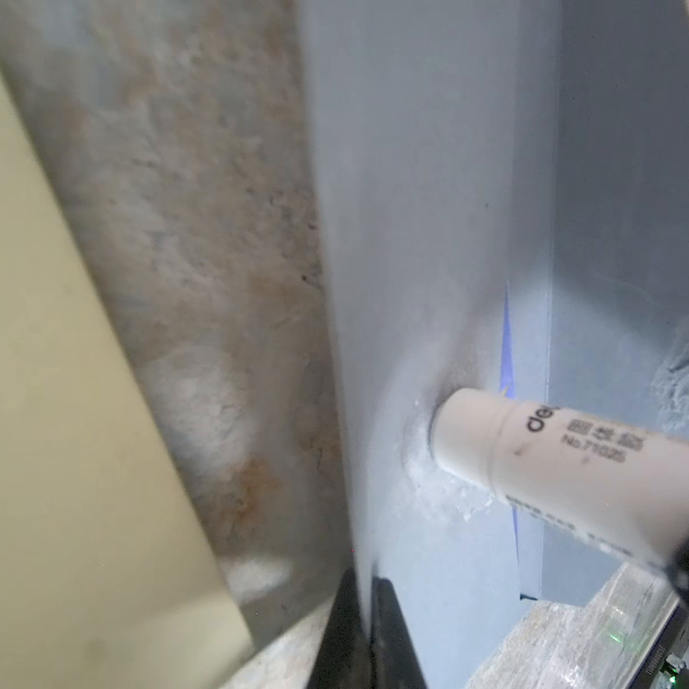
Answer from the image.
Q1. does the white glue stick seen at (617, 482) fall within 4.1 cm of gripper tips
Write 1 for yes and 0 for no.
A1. 0

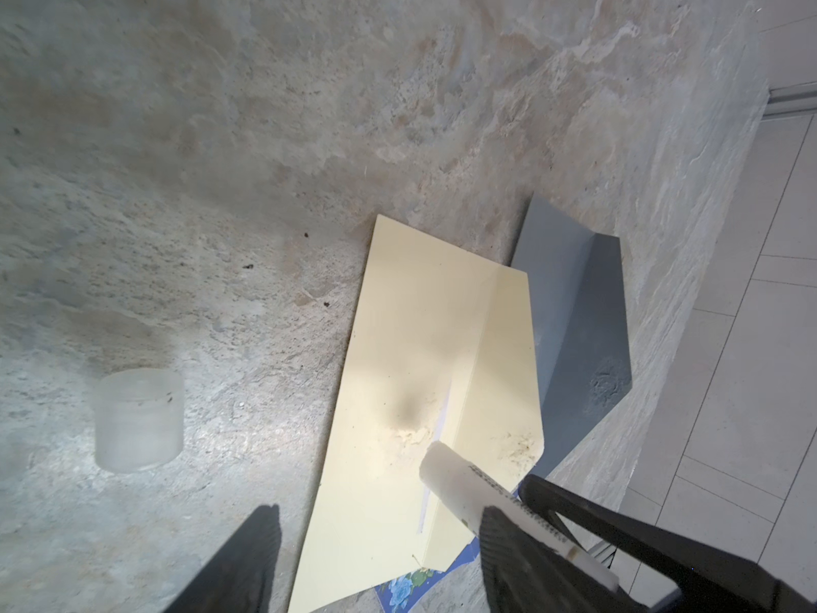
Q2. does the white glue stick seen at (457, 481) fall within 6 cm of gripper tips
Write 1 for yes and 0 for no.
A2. 0

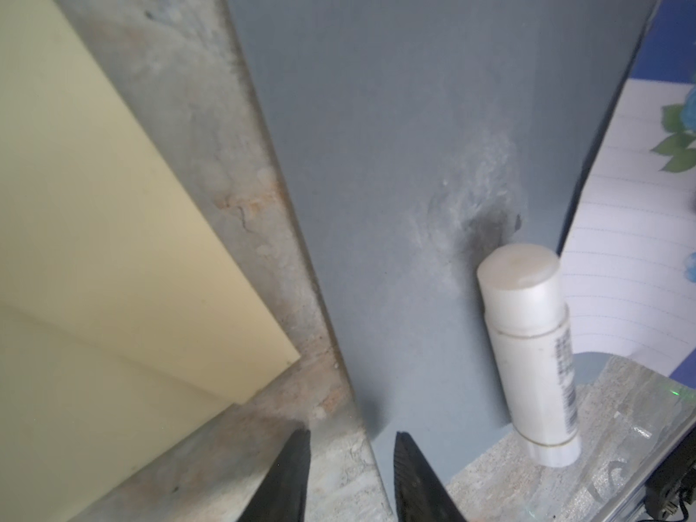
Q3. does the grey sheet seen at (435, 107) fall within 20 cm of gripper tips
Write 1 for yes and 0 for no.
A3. 1

